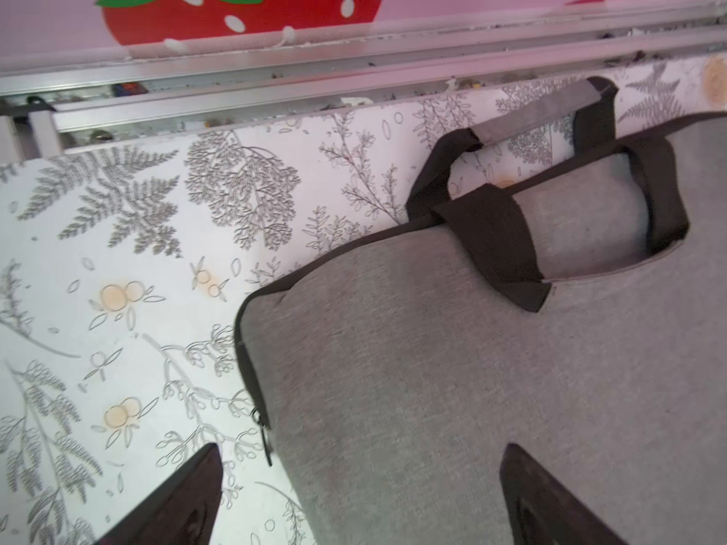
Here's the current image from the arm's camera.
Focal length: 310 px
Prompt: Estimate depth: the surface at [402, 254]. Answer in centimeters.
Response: ~15.9 centimeters.

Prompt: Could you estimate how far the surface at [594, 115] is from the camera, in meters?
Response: ~0.220 meters.

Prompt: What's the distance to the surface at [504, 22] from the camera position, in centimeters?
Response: ~24.0 centimeters.

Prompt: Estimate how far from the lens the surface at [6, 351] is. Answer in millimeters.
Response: ~148 millimeters.

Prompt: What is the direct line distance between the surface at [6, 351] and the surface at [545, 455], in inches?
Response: ~11.2 inches.

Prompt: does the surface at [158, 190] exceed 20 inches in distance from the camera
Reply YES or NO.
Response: NO.

